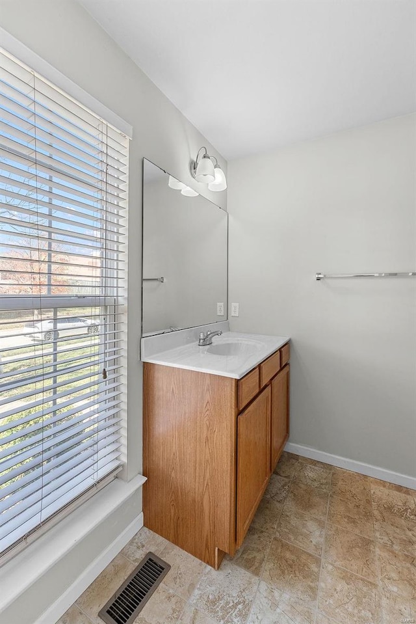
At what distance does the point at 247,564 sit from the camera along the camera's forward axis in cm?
128

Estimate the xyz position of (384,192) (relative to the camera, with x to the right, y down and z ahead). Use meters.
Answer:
(1.17, -0.79, 1.84)

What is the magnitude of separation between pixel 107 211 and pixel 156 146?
1.89 feet

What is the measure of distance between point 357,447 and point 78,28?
276cm

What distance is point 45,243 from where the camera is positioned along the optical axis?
105 cm

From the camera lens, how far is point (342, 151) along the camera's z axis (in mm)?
1963

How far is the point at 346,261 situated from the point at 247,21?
143 centimetres

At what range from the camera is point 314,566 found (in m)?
1.27

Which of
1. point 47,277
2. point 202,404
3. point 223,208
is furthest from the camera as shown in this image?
point 223,208

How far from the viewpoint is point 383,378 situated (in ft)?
6.16

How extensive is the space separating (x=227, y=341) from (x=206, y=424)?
775mm

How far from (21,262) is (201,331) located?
1.27m

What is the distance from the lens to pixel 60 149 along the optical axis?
1.10m

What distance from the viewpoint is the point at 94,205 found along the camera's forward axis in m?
1.24

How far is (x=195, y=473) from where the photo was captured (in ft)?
4.31

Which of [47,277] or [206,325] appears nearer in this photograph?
[47,277]

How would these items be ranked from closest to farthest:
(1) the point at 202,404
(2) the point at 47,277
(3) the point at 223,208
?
(2) the point at 47,277, (1) the point at 202,404, (3) the point at 223,208

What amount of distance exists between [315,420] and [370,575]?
938 millimetres

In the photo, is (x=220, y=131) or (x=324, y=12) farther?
(x=220, y=131)

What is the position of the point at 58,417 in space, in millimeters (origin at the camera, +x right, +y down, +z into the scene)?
(-586, 412, 1092)

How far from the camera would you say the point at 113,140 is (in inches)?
51.4

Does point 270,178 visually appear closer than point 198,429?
No

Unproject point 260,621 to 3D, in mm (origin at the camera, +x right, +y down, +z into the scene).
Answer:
(201, 1169, 1057)
